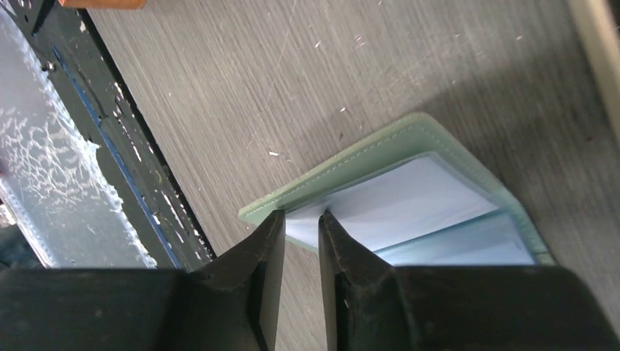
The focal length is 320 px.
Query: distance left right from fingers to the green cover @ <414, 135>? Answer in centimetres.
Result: 3.7 right
